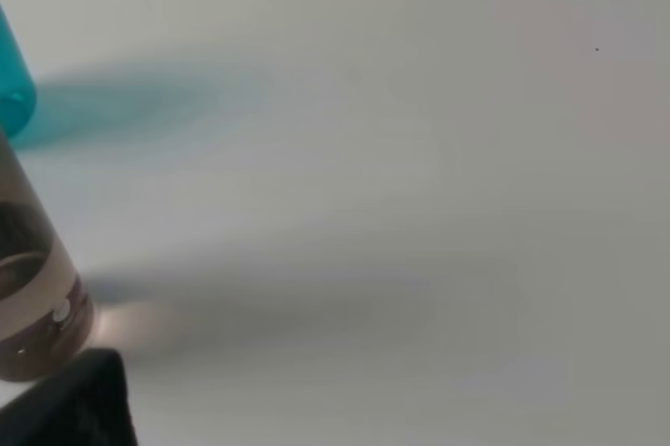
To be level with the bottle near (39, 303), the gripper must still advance 21 cm.
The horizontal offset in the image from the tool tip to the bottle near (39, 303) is 16 cm left.
